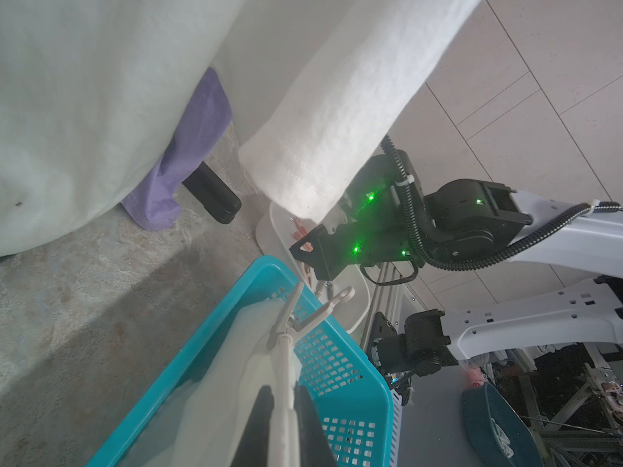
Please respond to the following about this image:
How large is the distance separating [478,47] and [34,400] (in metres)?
0.806

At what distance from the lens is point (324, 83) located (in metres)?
0.109

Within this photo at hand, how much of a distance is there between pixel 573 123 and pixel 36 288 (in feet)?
2.835

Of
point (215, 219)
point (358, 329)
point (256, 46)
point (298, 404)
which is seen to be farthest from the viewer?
point (358, 329)

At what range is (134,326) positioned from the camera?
0.856ft

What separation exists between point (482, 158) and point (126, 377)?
743 mm

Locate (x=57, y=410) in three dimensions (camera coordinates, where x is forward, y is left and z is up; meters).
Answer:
(0.193, 0.216, -0.141)

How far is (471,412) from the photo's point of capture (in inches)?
25.76

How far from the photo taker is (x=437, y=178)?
677 millimetres

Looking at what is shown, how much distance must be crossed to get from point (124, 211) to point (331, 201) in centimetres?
29.7

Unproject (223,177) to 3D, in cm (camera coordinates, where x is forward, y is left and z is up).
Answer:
(45.6, 15.9, 9.3)

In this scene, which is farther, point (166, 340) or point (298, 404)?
point (166, 340)

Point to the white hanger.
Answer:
(284, 384)

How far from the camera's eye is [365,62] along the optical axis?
4.09 inches

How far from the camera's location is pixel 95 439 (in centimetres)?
20.2

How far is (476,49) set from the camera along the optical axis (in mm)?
558

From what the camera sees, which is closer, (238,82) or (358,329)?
(238,82)

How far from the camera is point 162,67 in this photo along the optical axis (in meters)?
0.130
